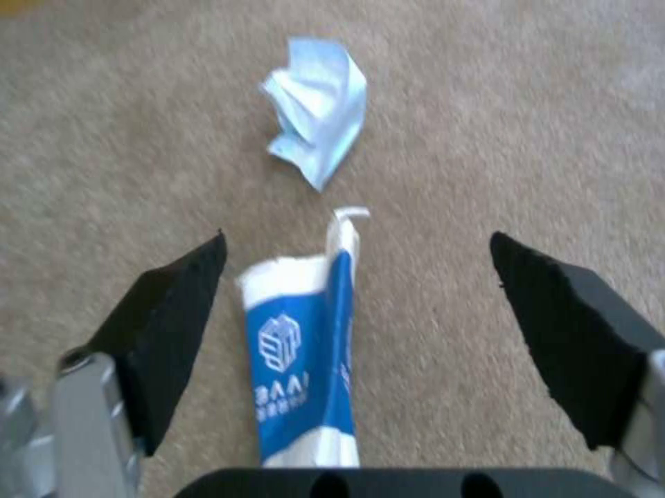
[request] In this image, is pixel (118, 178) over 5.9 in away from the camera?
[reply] Yes.
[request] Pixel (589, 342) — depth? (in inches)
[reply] 3.2 in.
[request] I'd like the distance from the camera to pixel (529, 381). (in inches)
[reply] 9.2 in.
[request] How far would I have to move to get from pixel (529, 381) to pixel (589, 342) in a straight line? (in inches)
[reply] 6.9 in.
